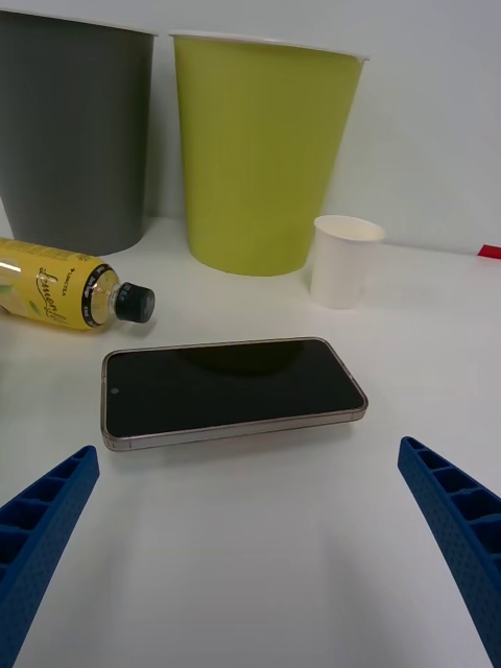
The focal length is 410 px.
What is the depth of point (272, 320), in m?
0.40
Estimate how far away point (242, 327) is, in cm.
38.9
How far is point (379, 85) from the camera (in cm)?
51.4
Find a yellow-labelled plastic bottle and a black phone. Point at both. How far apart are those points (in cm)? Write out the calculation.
Yellow-labelled plastic bottle: at (57, 285), depth ≈ 32.0 cm
Black phone: at (233, 388), depth ≈ 25.8 cm
Gap across the image ≈ 15.8 cm
Depth gap = 32.0 − 25.8 = 6.2 cm
Distance = √(gap across the image² + depth gap²) = √(15.8² + 6.2²) = 17.0 cm
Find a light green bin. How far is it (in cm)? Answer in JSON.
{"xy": [259, 152], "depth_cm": 40.0}
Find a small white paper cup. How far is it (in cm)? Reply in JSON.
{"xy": [346, 261], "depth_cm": 39.8}
